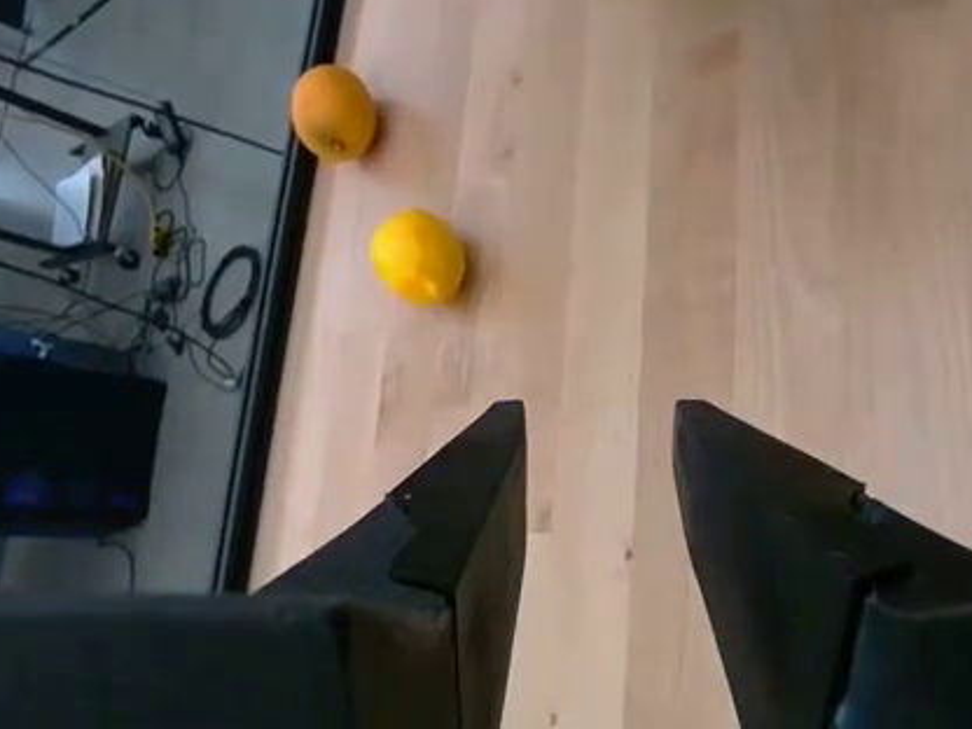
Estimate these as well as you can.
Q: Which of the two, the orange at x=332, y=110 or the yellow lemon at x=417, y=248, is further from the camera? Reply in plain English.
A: the orange
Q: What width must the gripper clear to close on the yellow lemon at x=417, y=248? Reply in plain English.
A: Something like 5.8 cm.
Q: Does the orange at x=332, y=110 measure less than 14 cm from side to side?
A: yes
